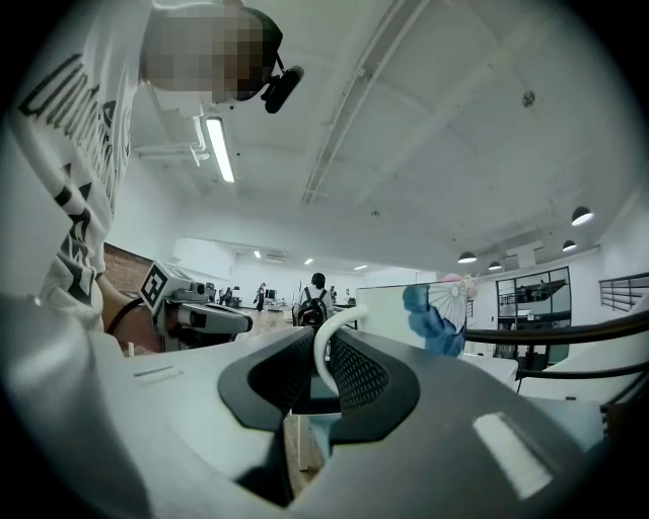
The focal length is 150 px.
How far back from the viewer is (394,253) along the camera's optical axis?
4.315 m

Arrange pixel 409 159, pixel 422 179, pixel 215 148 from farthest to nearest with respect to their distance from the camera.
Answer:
pixel 422 179 → pixel 409 159 → pixel 215 148

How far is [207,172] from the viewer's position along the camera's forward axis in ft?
7.580

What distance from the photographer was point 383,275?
580.6 cm

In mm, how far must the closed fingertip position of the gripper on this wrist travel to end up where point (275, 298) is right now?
6095

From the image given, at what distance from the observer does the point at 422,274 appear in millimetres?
5669

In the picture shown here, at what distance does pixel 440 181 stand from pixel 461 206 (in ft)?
3.682

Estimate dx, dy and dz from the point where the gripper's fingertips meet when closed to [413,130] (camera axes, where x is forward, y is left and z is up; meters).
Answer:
(1.683, -1.360, 1.974)

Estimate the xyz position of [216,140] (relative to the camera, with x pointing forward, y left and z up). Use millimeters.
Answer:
(1353, 1313, 1373)

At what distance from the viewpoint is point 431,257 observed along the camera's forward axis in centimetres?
473.8

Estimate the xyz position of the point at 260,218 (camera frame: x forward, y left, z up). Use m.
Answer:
(3.300, 1.498, 0.820)

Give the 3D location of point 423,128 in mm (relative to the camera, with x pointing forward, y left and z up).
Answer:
(1703, -1493, 1930)

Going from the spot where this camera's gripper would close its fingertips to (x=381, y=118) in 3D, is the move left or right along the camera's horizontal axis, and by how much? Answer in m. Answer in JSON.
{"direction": "right", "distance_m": 0.817}

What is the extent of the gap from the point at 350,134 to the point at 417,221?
10.915ft

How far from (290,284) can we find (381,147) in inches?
204.99

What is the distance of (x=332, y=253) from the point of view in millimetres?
3756

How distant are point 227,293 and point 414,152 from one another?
6.465m

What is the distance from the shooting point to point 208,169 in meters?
2.271

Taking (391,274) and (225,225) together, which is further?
(391,274)

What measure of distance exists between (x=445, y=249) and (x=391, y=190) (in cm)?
374.7

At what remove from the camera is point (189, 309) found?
0.171 metres

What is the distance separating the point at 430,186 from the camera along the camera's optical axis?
2.854 meters

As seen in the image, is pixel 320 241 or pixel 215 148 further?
pixel 320 241

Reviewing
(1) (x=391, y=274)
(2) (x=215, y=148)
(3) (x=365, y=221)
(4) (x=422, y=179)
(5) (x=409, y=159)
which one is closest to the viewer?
(2) (x=215, y=148)

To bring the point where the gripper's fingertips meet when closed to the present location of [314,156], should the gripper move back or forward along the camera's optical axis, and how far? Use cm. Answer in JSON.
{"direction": "forward", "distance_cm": 217.6}

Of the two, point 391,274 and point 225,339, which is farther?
point 391,274

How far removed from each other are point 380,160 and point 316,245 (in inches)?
89.94
